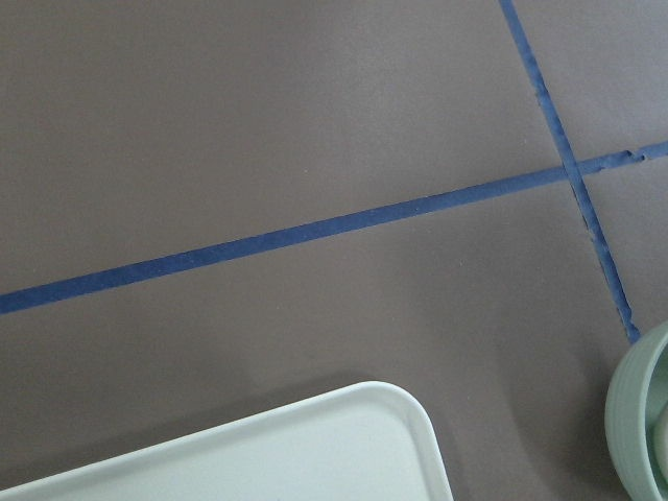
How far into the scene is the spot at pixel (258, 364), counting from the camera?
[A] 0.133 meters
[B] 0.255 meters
B
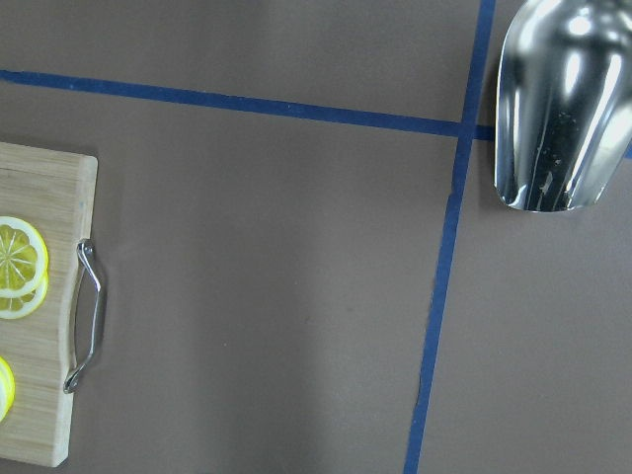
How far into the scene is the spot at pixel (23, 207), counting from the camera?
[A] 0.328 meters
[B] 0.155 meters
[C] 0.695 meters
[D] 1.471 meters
A
